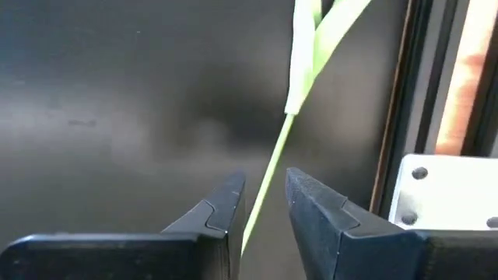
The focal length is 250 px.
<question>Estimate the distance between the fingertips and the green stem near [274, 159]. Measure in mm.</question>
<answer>61</answer>
